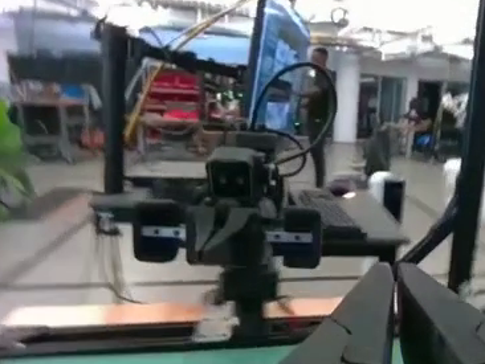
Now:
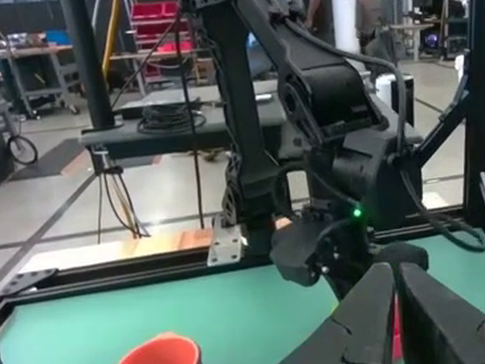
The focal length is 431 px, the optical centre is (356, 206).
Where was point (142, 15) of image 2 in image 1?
[157, 82]
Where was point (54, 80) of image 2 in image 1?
[57, 129]
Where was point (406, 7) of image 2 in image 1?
[403, 108]
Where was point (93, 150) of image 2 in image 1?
[97, 211]
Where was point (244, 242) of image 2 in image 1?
[236, 322]
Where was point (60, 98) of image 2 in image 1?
[57, 147]
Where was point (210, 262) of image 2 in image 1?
[197, 338]
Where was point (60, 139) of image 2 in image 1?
[49, 187]
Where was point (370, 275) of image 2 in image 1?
on the gripper
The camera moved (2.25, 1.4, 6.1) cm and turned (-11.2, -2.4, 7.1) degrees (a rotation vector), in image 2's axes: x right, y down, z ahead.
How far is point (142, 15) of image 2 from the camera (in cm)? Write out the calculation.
In image 1: (157, 82)
Lens distortion: small
With the camera's turn undone = (157, 82) rotated by (11.2, 2.4, -7.1) degrees = (145, 15)
Parallax in x = 145 - 142 = 3 px, too small to triangulate
Depth by eye ≈ 449.3 cm
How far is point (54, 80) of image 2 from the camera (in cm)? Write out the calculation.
In image 1: (57, 129)
Lens distortion: small
With the camera's turn undone = (57, 129) rotated by (11.2, 2.4, -7.1) degrees = (57, 80)
Parallax in x = 57 - 54 = 3 px, too small to triangulate
Depth by eye ≈ 508.7 cm
